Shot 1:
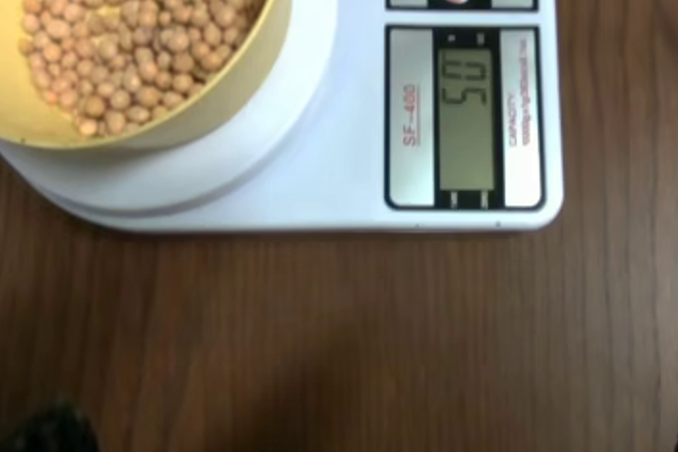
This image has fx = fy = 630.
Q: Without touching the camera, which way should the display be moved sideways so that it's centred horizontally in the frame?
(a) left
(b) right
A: a
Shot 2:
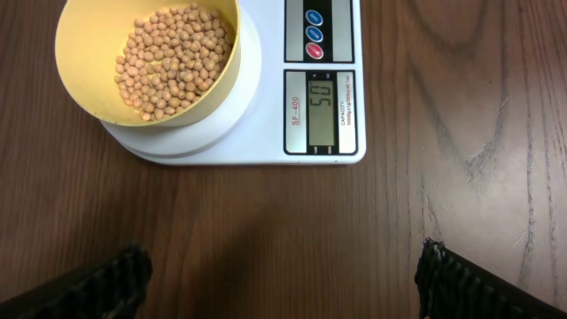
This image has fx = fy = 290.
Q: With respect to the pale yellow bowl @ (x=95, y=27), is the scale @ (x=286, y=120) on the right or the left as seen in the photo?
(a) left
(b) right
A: b
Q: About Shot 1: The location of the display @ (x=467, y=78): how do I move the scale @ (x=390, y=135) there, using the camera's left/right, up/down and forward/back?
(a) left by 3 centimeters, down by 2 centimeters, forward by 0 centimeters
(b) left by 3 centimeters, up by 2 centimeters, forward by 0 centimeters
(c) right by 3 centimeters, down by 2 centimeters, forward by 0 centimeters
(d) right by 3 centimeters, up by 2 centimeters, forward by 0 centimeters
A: d
